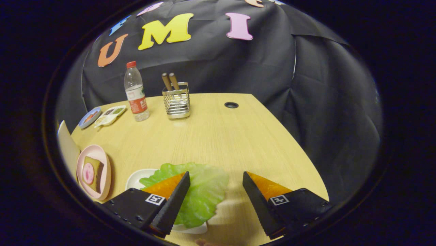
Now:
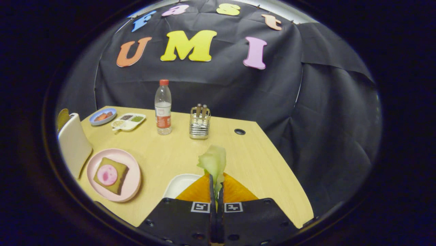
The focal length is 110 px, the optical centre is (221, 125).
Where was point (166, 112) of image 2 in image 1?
[137, 95]
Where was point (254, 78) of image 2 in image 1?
[243, 49]
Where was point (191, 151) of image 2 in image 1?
[171, 134]
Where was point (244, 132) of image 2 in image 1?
[236, 105]
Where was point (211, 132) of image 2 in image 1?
[195, 109]
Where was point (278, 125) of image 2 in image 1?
[278, 98]
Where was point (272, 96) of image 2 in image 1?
[266, 67]
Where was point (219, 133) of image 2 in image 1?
[206, 109]
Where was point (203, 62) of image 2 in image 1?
[182, 41]
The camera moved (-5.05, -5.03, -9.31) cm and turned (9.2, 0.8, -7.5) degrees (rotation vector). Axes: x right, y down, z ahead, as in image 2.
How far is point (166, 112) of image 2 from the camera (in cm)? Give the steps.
In image 1: (137, 95)
Lens distortion: too large to triangulate
Estimated depth ~ 37.1 cm
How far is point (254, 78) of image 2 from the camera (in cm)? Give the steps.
In image 1: (243, 49)
Lens distortion: too large to triangulate
Estimated depth ~ 69.7 cm
